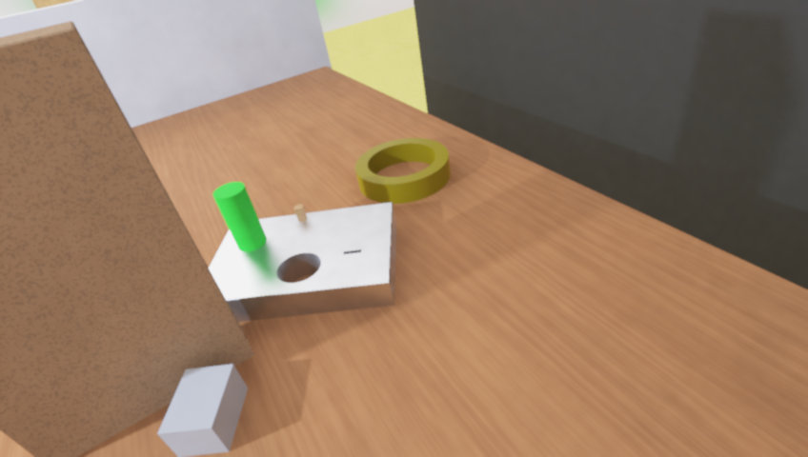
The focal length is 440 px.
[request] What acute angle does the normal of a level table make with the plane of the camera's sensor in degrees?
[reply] 36
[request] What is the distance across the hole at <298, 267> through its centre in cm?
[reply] 3.7
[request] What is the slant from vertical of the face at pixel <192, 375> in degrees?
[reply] 90
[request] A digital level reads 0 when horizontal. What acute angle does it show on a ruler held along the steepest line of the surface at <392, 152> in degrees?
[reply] 90
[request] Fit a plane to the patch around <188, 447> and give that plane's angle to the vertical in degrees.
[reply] 0
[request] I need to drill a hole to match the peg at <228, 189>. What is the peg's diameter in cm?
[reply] 2.6
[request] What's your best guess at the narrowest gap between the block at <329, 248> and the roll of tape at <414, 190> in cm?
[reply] 3.5
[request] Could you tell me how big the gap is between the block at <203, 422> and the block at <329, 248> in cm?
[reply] 6.3
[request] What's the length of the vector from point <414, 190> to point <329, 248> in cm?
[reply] 12.1
